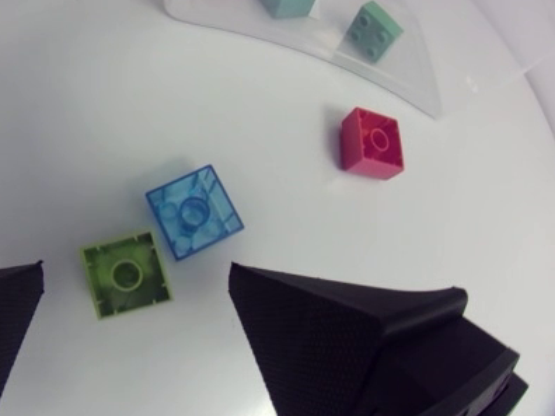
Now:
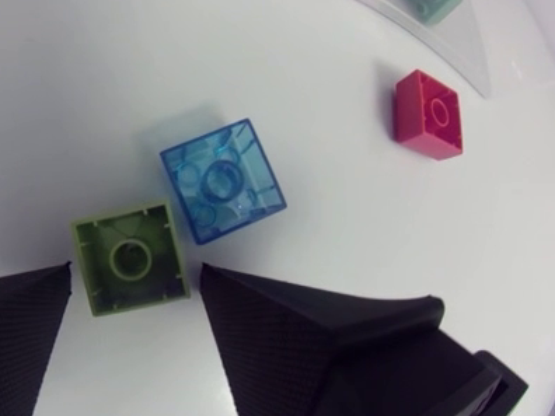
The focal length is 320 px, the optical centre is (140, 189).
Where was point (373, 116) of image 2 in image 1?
[321, 150]
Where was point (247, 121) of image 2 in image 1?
[210, 166]
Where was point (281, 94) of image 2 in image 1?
[240, 142]
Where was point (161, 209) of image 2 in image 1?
[148, 235]
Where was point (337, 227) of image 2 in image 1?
[292, 244]
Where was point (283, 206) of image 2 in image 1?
[242, 228]
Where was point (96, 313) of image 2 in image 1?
[100, 317]
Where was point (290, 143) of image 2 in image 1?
[249, 180]
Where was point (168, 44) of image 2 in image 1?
[149, 107]
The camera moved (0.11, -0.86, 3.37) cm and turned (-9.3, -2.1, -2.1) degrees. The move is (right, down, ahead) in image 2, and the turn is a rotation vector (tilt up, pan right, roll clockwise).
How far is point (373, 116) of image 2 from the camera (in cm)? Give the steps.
Same point in image 1: (321, 150)
Lens distortion: too large to triangulate
Depth: about 11.4 cm
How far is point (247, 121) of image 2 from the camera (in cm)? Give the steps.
Same point in image 1: (210, 166)
Lens distortion: too large to triangulate
Depth: about 9.7 cm
